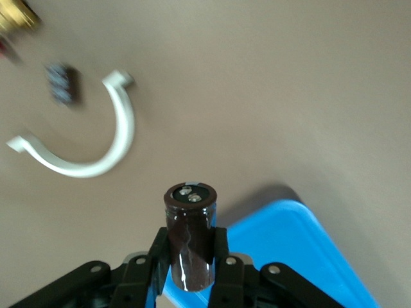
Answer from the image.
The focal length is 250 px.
nearest pick (the white curved plastic clip located at (x=100, y=167), the dark brown cylindrical electrolytic capacitor located at (x=191, y=235)) = the dark brown cylindrical electrolytic capacitor
point-to-point distance the white curved plastic clip located at (x=100, y=167)–the dark brown cylindrical electrolytic capacitor located at (x=191, y=235) = 10 in
width across the dark brown cylindrical electrolytic capacitor located at (x=191, y=235) = 1 in
